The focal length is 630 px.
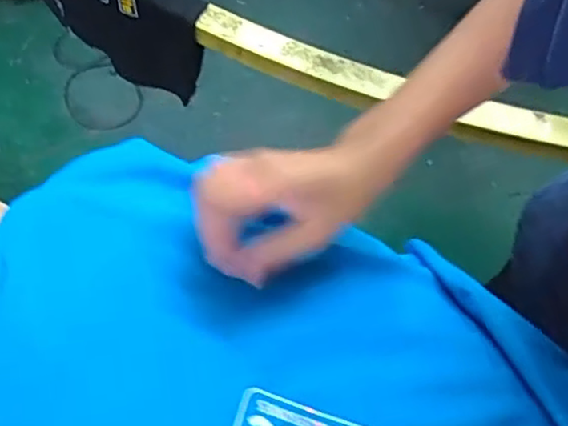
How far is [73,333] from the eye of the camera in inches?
16.46

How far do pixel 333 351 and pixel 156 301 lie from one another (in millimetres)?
123

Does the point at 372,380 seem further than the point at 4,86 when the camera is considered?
No

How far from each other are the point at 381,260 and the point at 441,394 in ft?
0.34

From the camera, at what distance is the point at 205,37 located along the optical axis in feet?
2.60

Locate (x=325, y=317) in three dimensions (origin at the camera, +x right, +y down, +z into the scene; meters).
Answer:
(0.027, 0.070, 0.449)

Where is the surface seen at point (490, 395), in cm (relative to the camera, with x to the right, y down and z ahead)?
(13.1, 11.6, 44.7)

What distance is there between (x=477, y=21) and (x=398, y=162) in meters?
0.13

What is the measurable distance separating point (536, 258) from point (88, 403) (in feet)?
1.29

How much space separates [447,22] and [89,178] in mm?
1614

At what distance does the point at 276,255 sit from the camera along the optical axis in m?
0.42

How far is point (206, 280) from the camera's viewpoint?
445 millimetres

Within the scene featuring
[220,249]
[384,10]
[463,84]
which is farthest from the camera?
[384,10]

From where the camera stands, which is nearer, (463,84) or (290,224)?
(290,224)

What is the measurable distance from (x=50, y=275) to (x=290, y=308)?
6.52 inches

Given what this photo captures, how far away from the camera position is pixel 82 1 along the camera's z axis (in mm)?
864

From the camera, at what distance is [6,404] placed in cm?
39.8

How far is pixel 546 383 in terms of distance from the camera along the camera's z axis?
0.47 metres

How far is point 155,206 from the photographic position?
1.517 feet

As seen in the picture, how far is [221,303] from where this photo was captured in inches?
17.36

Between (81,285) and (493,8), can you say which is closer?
(81,285)

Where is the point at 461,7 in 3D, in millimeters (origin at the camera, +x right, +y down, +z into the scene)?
(501, -590, 1846)

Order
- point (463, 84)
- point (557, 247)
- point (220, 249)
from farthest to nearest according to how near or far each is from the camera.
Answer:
point (557, 247) > point (463, 84) > point (220, 249)
